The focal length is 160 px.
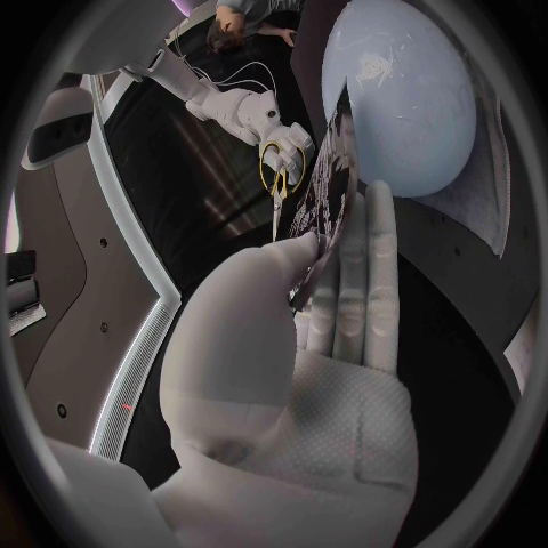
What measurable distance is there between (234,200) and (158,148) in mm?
794

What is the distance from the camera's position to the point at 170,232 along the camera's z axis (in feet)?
4.05

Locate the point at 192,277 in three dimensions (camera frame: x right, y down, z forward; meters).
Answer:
(-0.871, 0.021, 1.488)

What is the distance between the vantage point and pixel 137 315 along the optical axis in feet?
3.51

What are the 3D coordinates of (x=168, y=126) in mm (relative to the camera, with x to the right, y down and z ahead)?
(-891, -991, 877)

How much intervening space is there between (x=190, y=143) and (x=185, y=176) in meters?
0.23

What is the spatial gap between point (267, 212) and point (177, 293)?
1141 millimetres

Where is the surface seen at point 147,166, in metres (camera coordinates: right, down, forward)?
(-1.107, -0.757, 0.946)

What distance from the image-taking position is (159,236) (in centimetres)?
122.0

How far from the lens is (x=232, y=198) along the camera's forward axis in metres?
1.25

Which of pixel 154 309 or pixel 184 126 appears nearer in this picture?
pixel 184 126

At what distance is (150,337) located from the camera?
1.15m

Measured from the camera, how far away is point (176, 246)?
1.30 meters

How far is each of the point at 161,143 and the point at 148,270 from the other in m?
0.91

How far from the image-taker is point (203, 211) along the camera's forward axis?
49.02 inches

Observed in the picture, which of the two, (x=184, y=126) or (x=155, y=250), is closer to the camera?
(x=184, y=126)

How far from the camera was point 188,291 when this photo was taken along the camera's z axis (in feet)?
4.90

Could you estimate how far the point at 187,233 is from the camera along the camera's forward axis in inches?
50.58

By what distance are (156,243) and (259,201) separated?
3.440 ft

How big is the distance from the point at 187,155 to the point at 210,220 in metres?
0.51
